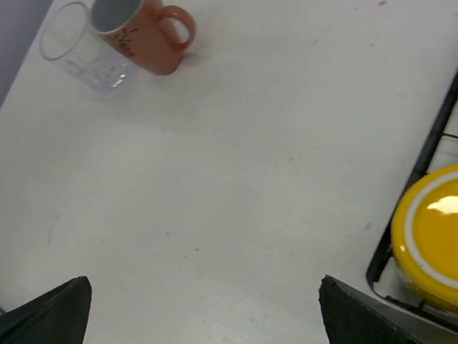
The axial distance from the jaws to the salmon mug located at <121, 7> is 0.404 metres.
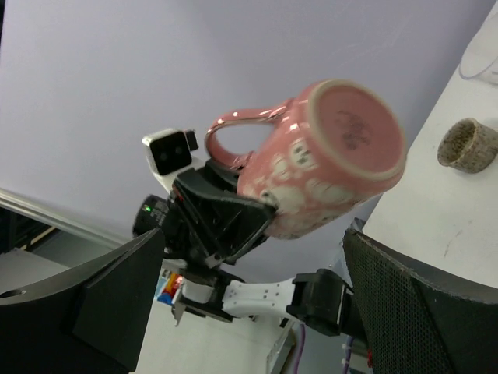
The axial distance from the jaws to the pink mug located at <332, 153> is 0.046 metres.
